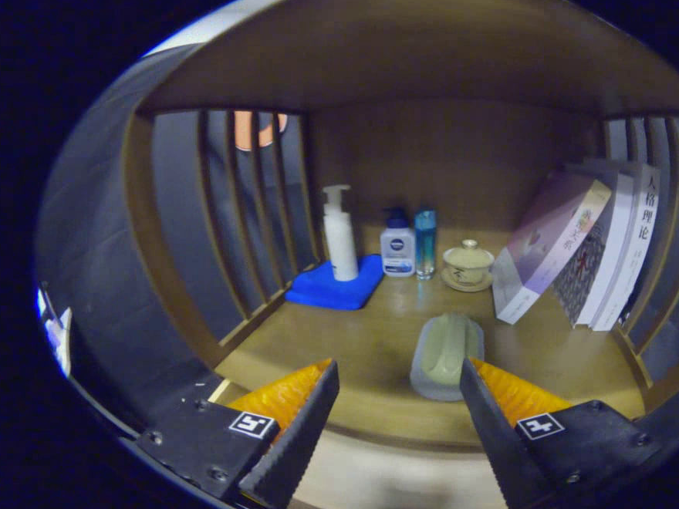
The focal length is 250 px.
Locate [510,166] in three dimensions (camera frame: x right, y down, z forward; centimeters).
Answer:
(25.7, -16.7, 30.0)

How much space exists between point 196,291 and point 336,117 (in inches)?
33.99

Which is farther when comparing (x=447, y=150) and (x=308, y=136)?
(x=308, y=136)

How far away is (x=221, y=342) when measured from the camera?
29.5 cm

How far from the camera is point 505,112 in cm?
25.8

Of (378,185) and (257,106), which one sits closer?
(257,106)

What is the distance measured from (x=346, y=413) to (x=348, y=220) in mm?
322

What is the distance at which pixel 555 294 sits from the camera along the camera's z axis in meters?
0.28

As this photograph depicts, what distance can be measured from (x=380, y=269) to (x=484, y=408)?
37.6 cm

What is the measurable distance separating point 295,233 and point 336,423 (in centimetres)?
36.0

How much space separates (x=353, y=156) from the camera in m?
0.41

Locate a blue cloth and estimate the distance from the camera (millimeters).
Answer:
[334, 287], 394 millimeters

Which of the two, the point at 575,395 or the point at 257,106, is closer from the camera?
the point at 575,395

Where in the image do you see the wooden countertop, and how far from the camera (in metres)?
[365,347], 0.284 metres

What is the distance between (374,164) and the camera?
1.322 ft

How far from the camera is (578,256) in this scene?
0.22 m

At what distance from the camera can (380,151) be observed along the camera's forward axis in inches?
15.25

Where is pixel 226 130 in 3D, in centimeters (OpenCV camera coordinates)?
(-16.6, -18.6, 26.5)

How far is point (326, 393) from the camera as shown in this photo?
111mm

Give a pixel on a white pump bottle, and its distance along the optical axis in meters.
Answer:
(339, 235), 0.407 meters

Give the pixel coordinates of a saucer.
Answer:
[476, 288]

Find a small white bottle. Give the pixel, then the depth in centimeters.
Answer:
[397,247], 41.4 centimeters

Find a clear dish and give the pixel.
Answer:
(447,356)
